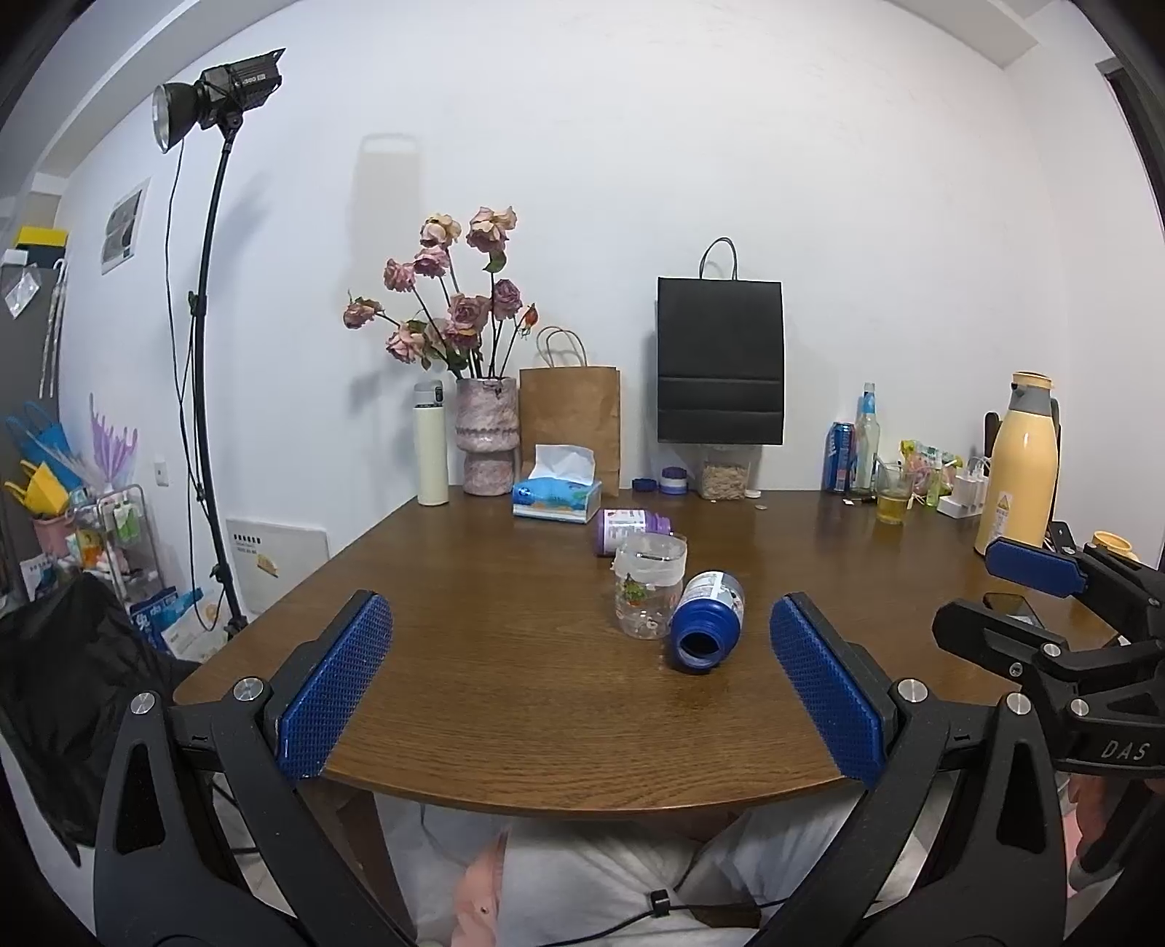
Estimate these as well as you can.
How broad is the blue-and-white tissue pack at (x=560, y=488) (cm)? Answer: 13 cm
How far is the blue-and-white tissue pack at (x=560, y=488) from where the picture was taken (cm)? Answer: The camera is 75 cm from the blue-and-white tissue pack at (x=560, y=488).
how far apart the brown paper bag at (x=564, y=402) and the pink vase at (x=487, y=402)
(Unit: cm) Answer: roughly 16 cm
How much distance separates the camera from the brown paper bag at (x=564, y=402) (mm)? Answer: 909 mm or so.
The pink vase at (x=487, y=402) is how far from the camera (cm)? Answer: Estimated at 85 cm.
